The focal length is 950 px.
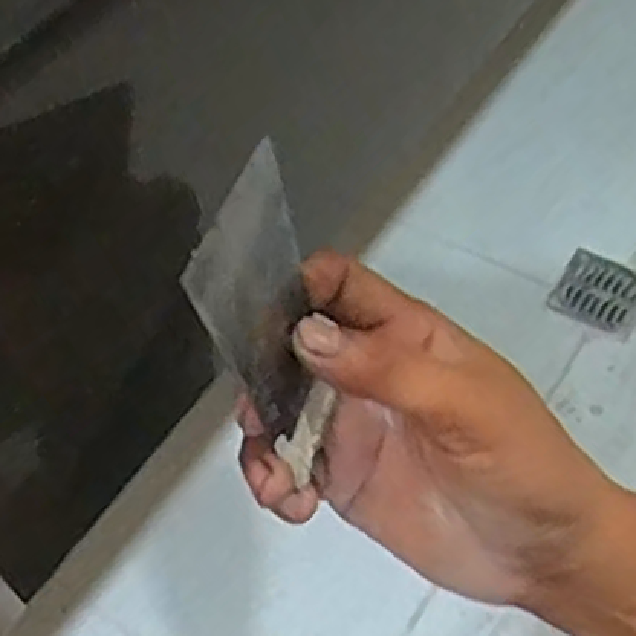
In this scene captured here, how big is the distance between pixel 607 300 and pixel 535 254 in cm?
10.4

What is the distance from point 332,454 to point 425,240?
0.950 m

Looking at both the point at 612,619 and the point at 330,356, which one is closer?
the point at 330,356

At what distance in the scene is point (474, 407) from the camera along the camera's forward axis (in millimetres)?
290

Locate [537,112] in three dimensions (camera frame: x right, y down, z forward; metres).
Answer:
(0.295, -0.277, 1.291)

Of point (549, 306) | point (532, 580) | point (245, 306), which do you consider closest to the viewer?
point (245, 306)

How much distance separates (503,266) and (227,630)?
1.743 feet

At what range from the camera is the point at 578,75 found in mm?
1317

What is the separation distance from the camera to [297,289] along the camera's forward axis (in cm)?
29.1

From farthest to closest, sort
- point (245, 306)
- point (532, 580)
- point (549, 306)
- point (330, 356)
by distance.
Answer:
point (549, 306) → point (532, 580) → point (330, 356) → point (245, 306)

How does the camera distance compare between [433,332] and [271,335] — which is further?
[433,332]

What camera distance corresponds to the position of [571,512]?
30.6 cm

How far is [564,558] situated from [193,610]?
0.683 m

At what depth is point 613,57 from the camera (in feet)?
4.375

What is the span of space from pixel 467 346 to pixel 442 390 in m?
0.034

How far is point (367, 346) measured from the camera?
0.294 m

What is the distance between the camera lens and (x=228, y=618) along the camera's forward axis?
0.928m

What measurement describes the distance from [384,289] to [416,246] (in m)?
0.949

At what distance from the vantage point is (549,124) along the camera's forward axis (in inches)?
50.45

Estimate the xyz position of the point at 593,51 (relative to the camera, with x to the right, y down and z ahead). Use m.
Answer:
(0.382, -0.370, 1.330)

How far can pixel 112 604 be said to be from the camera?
928 mm

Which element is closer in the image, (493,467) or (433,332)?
(493,467)

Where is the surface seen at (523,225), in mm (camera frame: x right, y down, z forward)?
(258, -116, 1203)
